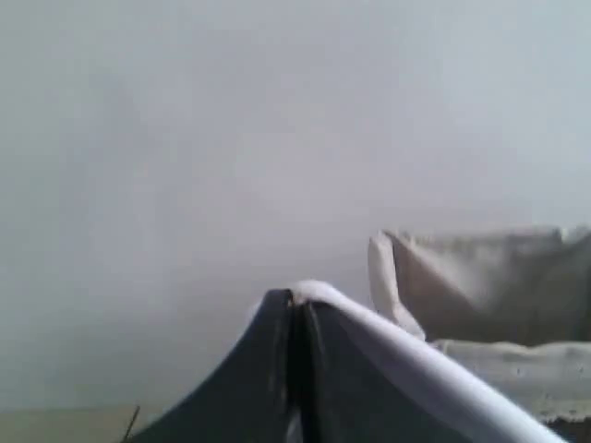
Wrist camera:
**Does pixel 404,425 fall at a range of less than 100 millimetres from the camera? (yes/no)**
yes

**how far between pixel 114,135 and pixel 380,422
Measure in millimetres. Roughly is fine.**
It comes to 649 millimetres.

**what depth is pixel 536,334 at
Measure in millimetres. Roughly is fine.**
Roughly 590 millimetres.

